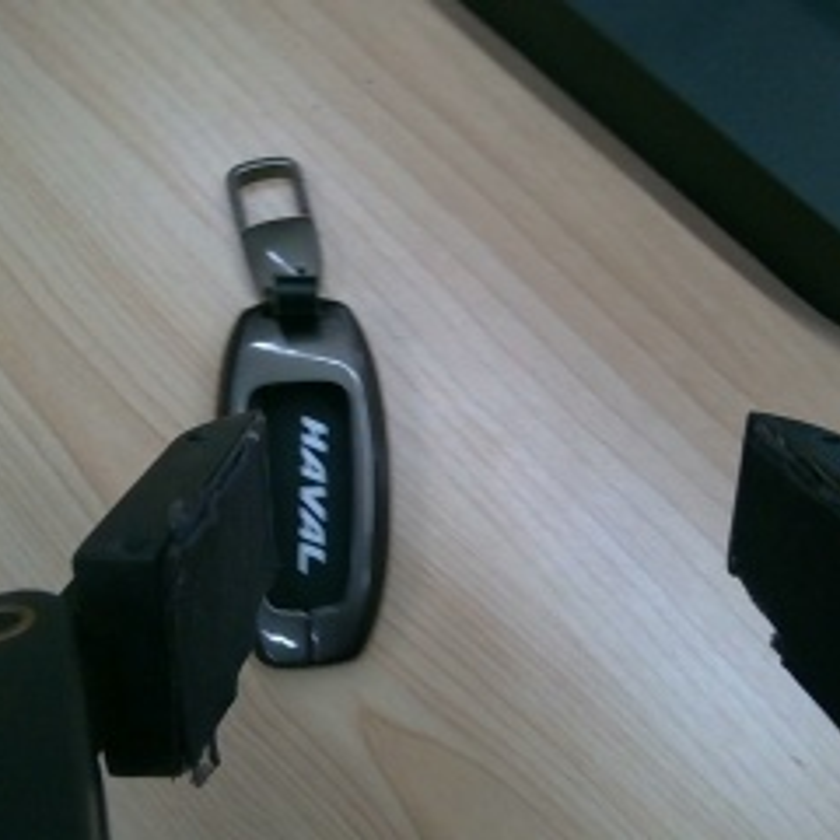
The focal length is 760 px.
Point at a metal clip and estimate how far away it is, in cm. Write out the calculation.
Location: (281, 239)
Opposite edges: (246, 248), (313, 230)
Size in pixels = √((313 − 246)² + (248 − 230)²) = 69 px
Real size ≈ 1.9 cm
Depth = focal length × real size / size in pixels = 760 × 1.9 / 69 = 20.9 cm
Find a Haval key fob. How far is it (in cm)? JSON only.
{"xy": [295, 369], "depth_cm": 18.4}
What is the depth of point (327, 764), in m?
0.18
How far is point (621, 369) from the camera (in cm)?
21.1
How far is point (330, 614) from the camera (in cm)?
17.7
